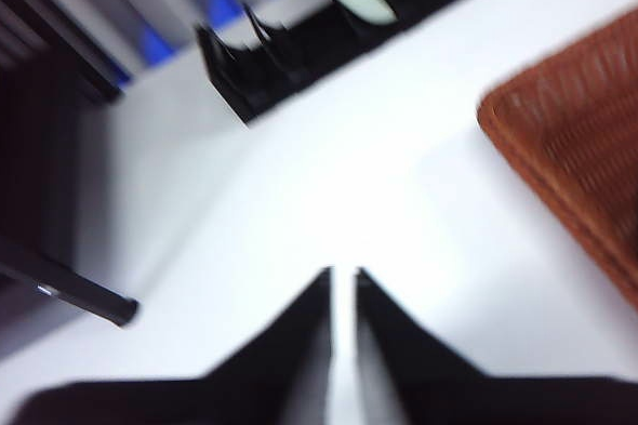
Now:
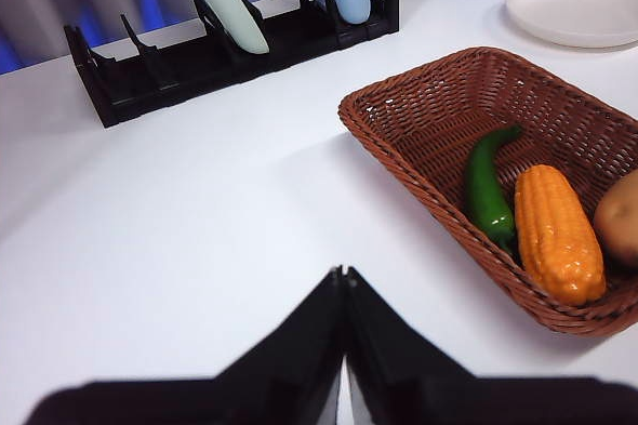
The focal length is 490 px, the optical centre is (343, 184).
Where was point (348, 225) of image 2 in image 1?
[496, 246]
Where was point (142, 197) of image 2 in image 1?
[285, 208]
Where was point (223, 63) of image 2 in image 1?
[349, 35]
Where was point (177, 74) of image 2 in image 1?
[305, 55]
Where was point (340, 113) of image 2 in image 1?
[479, 120]
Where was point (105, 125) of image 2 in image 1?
[245, 122]
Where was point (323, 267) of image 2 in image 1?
[470, 301]
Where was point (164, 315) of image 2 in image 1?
hidden
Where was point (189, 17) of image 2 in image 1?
out of view
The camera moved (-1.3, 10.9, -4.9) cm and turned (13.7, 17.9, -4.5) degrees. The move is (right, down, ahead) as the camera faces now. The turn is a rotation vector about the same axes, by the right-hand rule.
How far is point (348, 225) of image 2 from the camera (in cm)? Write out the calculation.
Same point in image 1: (496, 246)
Lens distortion: small
With the camera's turn undone = (496, 246) rotated by (-13.7, -17.9, 4.5) degrees = (332, 372)
Parallax in y = 372 - 225 = 147 px
Pixels from centre = 372 - 184 = 188 px
Depth = (focal length × move down - pixels from centre × move ahead) / parallax = (490 × 10.9 - 188 × (-4.9)) / 147 = (5341 - (-921.2)) / 147 = 6262.2 / 147 = 42.6 cm
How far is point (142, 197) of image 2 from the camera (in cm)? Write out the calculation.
Same point in image 1: (285, 208)
Lens distortion: small
With the camera's turn undone = (285, 208) rotated by (-13.7, -17.9, 4.5) degrees = (104, 326)
Parallax in y = 326 - 197 = 129 px
Pixels from centre = 326 - 184 = 142 px
Depth = (focal length × move down - pixels from centre × move ahead) / parallax = (490 × 10.9 - 142 × (-4.9)) / 129 = (5341 - (-695.8)) / 129 = 6036.8 / 129 = 46.8 cm
